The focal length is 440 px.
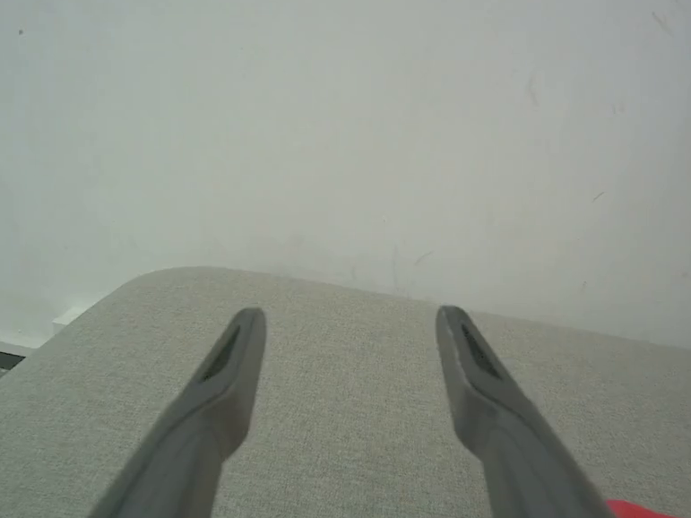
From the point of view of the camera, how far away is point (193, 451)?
6.8 cm

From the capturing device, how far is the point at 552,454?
0.209 feet

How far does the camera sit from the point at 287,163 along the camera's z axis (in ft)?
1.947

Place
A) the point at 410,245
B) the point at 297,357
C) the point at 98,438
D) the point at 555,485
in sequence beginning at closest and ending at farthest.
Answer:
the point at 555,485 → the point at 98,438 → the point at 297,357 → the point at 410,245

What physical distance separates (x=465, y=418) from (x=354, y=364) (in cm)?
28.1

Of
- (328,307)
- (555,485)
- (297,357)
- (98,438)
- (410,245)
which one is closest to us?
(555,485)

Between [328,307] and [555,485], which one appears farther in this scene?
[328,307]

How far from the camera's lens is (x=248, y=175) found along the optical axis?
0.611 m

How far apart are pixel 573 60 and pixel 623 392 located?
356 millimetres

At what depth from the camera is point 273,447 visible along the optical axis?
27.5cm

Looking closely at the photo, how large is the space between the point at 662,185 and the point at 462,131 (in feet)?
0.833

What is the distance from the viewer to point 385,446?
27.8 centimetres

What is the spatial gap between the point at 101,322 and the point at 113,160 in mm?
318

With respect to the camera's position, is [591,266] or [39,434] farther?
[591,266]

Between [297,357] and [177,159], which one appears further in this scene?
[177,159]

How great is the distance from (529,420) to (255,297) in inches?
16.02

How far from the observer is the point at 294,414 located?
0.989ft

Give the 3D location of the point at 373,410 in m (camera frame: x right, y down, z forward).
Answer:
(0.019, 0.105, 0.308)

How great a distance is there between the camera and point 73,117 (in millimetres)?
612

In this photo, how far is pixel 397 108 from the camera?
20.98 inches

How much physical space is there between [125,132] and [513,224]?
535mm

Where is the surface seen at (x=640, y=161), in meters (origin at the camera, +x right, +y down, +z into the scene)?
(0.354, -0.117, 0.510)

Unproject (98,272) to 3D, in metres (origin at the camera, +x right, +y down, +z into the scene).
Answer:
(-0.403, 0.023, 0.737)
